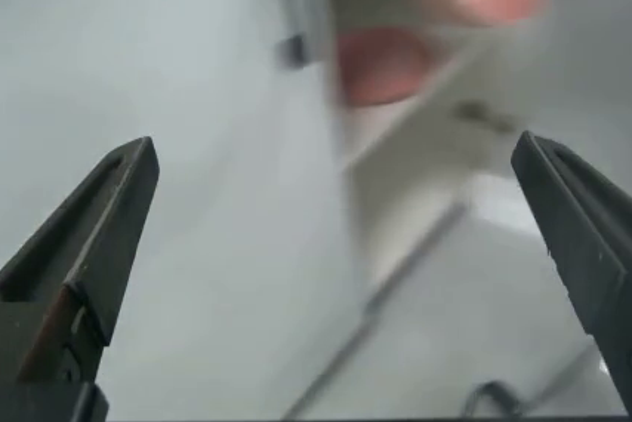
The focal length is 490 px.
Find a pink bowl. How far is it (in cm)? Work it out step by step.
Location: (387, 61)
Edges: (341, 71), (432, 58)
Size in pixels = sqrt((432 - 341)^2 + (71 - 58)^2) = 92 px
Physical size: about 11.5 cm
Depth = focal length * physical size / size in pixels = 490 * 11.5 / 92 = 61.2 cm
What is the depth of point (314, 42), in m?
0.388
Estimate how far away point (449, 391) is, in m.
0.730
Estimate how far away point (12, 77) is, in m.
0.230
